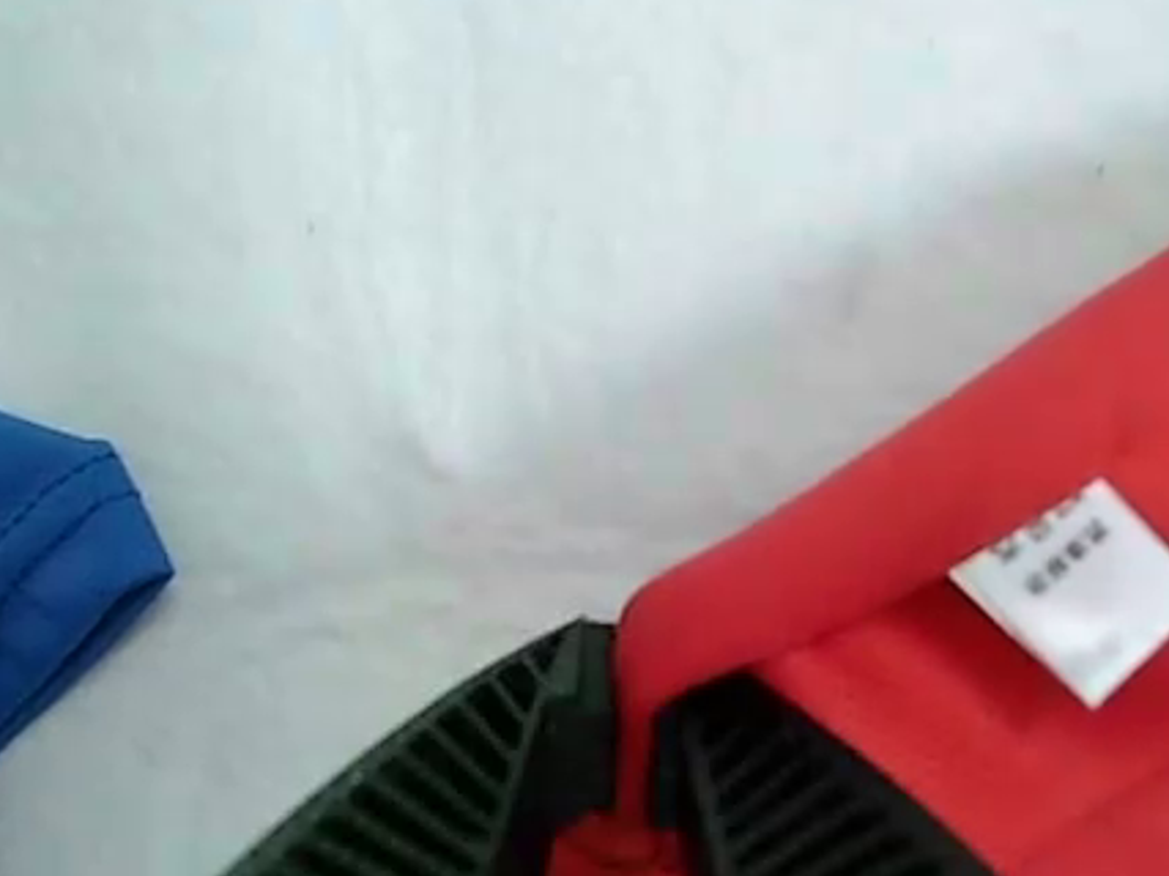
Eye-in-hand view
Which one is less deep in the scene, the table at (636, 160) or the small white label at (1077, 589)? the small white label
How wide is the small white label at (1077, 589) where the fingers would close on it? 19 mm
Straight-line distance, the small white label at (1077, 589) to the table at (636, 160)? 72 mm
